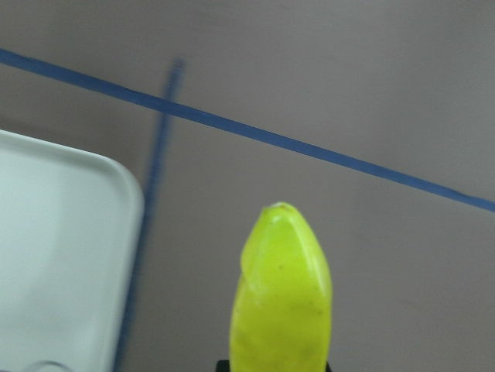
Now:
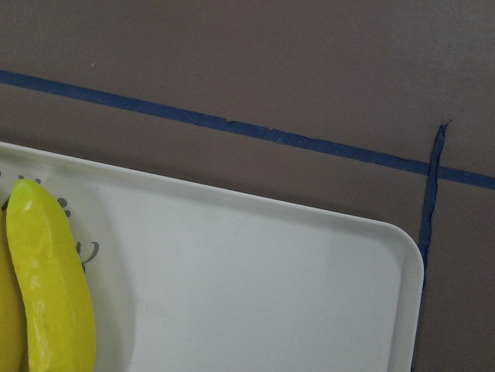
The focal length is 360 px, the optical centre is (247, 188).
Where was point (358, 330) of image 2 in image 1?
[69, 259]
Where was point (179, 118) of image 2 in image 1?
out of view
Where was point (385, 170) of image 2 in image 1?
[113, 102]
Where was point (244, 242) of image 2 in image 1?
out of view
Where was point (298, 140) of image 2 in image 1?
[12, 60]
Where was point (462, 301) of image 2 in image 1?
[185, 233]
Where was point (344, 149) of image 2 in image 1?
[67, 75]
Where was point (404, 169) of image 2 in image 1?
[134, 102]
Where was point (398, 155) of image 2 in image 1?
[129, 87]
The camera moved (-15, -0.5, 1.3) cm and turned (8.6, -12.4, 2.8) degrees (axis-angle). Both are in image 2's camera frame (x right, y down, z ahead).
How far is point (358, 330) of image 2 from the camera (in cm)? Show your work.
In image 1: (69, 259)
Lens distortion: small
Without the rotation = (69, 259) rotated by (-8.6, 12.4, -2.8) degrees = (157, 316)
Disparity in x = 157 - 358 = -201 px
Pixels from centre = 157 - 247 = -90 px
Depth = (focal length * move right - pixels from centre * move ahead) / disparity = (360 * (-15) - (-90) * 1.3) / (-201) = (-5400 - (-117)) / (-201) = -5283 / (-201) = 26.3 cm
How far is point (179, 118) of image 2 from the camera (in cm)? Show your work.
In image 1: out of view, so can't triangulate
Depth by eye ~ 27.4 cm
